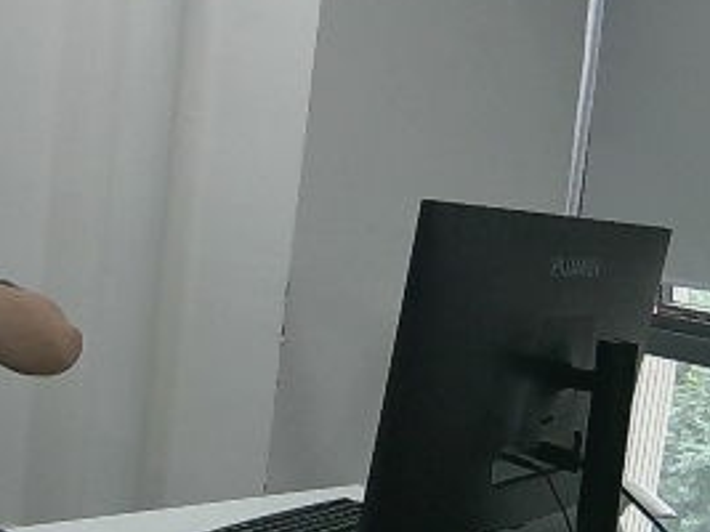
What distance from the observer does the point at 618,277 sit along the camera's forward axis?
1329 mm

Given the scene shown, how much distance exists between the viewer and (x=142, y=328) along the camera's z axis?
2665mm

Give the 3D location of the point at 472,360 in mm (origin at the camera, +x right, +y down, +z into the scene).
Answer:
(105, 85, 1104)

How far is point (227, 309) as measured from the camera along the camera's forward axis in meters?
2.55

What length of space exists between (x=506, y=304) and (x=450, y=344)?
9.2 cm

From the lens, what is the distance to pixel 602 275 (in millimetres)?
1291

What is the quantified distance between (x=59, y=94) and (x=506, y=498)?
185.1cm

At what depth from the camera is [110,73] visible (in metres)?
2.69

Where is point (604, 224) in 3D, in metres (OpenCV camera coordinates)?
(0.258, -0.042, 1.277)

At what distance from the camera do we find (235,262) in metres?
2.54

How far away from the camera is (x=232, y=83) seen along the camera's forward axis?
8.366 feet

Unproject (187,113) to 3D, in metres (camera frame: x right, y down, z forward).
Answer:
(-0.352, -0.320, 2.631)

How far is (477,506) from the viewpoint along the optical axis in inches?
45.94

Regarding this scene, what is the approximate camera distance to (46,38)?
2729 millimetres
